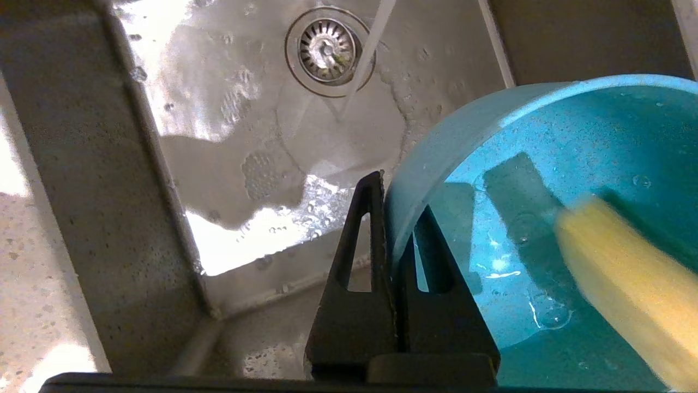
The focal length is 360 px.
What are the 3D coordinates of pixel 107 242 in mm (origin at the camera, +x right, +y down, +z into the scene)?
(-173, 30, 249)

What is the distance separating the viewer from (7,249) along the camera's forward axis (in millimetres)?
183

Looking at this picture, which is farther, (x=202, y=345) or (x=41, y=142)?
(x=202, y=345)

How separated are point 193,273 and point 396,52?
0.378 meters

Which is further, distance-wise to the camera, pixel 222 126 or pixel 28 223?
pixel 222 126

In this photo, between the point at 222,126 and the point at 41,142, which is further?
the point at 222,126

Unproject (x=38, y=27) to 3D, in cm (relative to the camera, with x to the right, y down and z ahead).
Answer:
(-22.8, -12.6, 25.6)

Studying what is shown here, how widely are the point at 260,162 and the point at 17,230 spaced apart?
0.853 ft

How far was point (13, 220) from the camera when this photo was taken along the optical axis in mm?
185

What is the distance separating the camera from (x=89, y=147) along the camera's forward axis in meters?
0.268

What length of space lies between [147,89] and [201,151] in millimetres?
91

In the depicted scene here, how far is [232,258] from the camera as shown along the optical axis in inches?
16.29

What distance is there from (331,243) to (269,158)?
12.9 centimetres

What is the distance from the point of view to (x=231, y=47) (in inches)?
16.80

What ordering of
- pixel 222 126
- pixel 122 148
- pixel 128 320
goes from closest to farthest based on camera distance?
pixel 128 320 < pixel 122 148 < pixel 222 126

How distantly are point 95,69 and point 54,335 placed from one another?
0.255 metres

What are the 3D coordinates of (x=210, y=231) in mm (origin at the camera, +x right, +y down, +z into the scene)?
(-163, 36, 409)

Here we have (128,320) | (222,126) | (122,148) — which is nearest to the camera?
(128,320)

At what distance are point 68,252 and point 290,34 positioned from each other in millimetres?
353

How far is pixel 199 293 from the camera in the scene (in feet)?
1.310

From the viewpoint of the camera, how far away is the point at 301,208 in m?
0.437

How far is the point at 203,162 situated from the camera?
16.20 inches

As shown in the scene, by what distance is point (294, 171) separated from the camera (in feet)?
1.434
